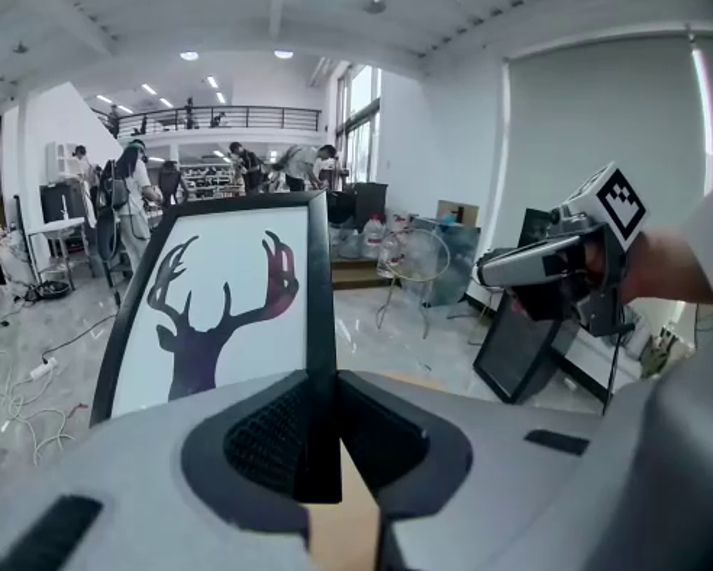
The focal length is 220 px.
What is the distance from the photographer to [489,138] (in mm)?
1774

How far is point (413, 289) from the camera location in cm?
234.6

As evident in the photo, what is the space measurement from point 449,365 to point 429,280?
2.760 feet

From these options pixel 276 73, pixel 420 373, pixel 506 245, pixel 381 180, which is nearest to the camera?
pixel 420 373

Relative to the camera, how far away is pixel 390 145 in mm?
3348

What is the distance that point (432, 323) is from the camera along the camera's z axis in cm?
196.7

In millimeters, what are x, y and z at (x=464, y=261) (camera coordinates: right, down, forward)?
(1091, -225, 2138)

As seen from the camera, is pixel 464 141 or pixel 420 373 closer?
pixel 420 373

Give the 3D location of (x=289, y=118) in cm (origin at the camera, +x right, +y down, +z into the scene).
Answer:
(-193.1, -517.2, 539.9)

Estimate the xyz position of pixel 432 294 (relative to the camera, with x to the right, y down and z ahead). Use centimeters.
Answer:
(74.0, 9.7, 212.6)

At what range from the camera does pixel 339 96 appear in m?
5.08

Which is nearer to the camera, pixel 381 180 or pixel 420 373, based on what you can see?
pixel 420 373

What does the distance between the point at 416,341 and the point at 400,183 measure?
2.58 metres

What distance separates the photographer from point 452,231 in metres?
1.93

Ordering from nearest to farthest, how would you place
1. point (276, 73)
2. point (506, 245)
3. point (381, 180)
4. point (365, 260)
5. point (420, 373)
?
point (420, 373), point (506, 245), point (365, 260), point (381, 180), point (276, 73)

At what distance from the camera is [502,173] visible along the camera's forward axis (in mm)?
1882

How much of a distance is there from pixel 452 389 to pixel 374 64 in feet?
11.28

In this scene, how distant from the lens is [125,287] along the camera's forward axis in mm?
1653

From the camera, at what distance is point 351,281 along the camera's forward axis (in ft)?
7.79

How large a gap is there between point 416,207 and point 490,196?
3.888 feet

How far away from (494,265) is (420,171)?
10.234 ft

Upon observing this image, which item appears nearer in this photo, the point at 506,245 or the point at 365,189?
the point at 506,245

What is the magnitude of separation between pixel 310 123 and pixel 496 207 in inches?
246.48
